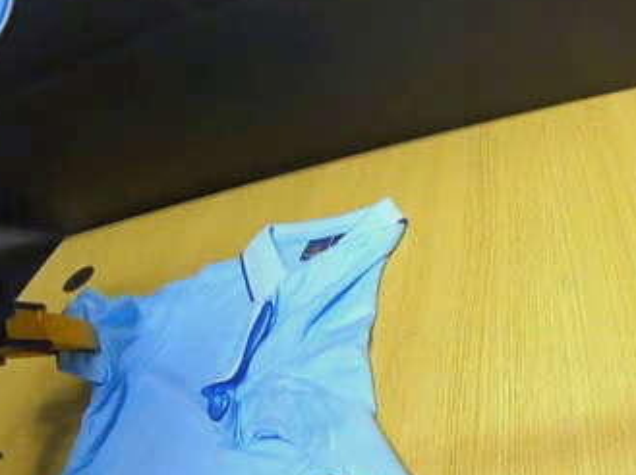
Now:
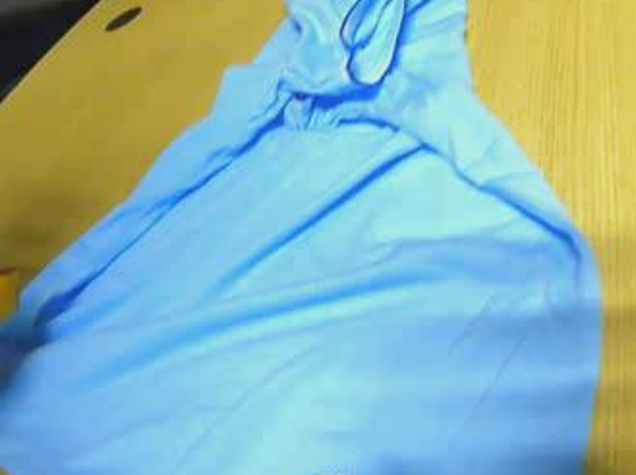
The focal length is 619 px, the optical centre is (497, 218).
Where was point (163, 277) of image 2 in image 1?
out of view
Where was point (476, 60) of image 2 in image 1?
[392, 381]
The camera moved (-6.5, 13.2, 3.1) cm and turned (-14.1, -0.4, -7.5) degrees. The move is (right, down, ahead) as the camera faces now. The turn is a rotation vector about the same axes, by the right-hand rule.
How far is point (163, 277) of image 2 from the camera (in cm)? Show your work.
In image 1: out of view, so can't triangulate
Estimated depth ≈ 30.4 cm
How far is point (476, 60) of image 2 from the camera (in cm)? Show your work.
In image 1: (392, 381)
Lens distortion: too large to triangulate
Estimated depth ≈ 39.7 cm
